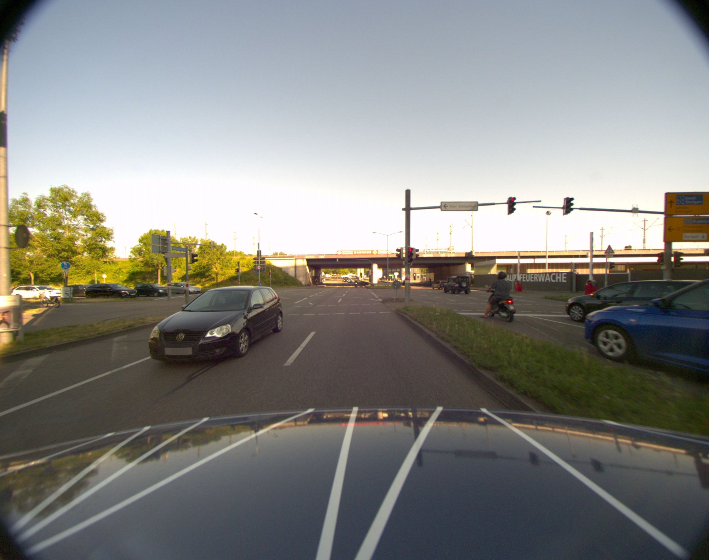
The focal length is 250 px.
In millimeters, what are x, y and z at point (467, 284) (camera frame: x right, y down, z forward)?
(11461, 146, 25508)

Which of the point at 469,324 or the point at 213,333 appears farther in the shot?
the point at 469,324

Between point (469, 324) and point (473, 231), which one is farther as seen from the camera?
point (473, 231)

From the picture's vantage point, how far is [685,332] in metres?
3.27

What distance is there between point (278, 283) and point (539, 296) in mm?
41661

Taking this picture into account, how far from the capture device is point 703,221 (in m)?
12.9

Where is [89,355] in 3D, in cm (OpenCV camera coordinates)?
(-654, 178, 610)

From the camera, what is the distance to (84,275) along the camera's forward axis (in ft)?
182

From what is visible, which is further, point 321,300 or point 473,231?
point 473,231

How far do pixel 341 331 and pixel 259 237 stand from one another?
1129 inches

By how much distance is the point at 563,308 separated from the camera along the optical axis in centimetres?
1429

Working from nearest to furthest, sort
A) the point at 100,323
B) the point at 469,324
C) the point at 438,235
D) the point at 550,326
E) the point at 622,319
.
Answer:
1. the point at 622,319
2. the point at 469,324
3. the point at 550,326
4. the point at 100,323
5. the point at 438,235

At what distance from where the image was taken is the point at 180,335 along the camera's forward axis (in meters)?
4.57

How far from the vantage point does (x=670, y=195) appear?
13041mm

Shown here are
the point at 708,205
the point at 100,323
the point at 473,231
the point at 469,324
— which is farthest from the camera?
the point at 473,231

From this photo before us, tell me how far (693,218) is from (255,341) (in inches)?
856

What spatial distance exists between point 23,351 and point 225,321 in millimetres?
5493

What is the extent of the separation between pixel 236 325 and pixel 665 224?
68.2 feet

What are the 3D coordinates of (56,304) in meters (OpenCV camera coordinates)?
(-17.75, 1.27, 14.76)

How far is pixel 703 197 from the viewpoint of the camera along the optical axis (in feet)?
42.3

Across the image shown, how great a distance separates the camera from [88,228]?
2348 centimetres

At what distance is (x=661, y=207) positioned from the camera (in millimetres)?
13274

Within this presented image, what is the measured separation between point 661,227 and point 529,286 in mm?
23015
